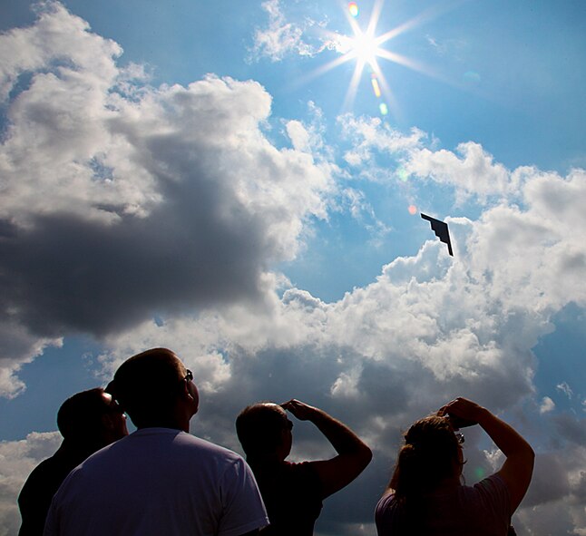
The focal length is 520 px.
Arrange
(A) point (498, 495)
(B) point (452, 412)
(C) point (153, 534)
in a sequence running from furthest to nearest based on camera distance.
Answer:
(B) point (452, 412), (A) point (498, 495), (C) point (153, 534)

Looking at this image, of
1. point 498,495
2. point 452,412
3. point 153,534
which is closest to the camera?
point 153,534

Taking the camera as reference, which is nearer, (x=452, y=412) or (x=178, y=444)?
(x=178, y=444)

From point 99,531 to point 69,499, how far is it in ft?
0.91

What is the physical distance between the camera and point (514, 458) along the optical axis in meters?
3.72

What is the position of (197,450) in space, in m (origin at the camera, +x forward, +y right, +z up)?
(2.73, -0.50, -0.95)

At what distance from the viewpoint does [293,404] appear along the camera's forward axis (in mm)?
4375

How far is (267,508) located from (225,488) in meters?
1.21

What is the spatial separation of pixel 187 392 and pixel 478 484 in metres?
2.10

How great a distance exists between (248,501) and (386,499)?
1652 millimetres

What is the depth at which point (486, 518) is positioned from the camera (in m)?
3.42

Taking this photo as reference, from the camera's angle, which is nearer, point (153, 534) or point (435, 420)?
point (153, 534)

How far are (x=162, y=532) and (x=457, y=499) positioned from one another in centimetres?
200

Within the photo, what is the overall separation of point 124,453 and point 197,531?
0.56 metres

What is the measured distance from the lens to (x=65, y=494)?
2799 millimetres

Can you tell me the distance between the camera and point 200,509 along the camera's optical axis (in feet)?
8.53

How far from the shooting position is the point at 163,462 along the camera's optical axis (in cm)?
268

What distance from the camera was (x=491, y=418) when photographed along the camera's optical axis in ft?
13.0

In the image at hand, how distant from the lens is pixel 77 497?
2717 mm

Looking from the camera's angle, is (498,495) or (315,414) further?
(315,414)

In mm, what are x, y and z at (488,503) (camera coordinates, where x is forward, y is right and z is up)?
(3465, 1293, -1560)

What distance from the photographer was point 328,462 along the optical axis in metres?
3.87

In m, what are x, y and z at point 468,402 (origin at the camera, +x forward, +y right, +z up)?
(4.11, 1.38, -1.05)
